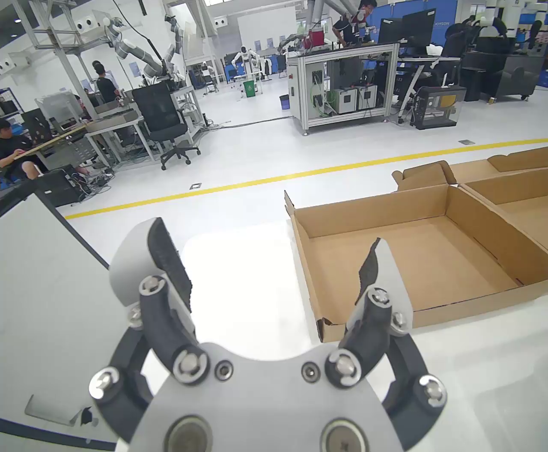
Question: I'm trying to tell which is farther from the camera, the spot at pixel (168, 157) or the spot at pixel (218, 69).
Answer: the spot at pixel (218, 69)

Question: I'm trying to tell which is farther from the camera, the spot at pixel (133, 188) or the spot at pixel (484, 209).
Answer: the spot at pixel (133, 188)

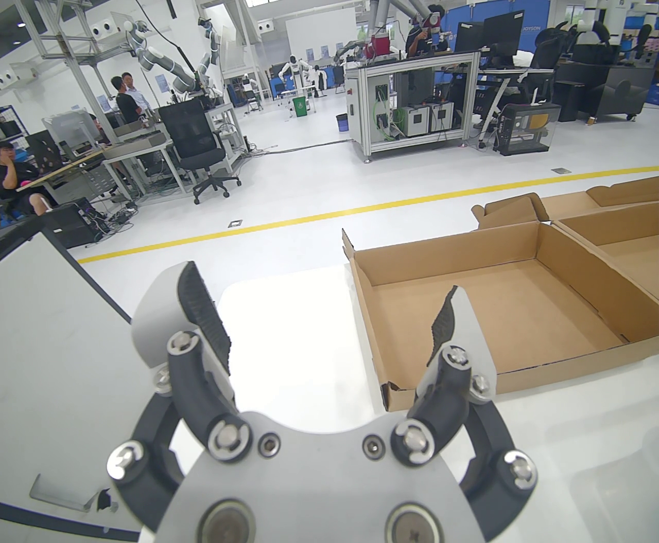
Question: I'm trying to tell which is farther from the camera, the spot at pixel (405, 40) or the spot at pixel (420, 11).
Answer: the spot at pixel (405, 40)

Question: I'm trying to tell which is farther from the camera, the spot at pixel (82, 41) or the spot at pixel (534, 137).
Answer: the spot at pixel (82, 41)

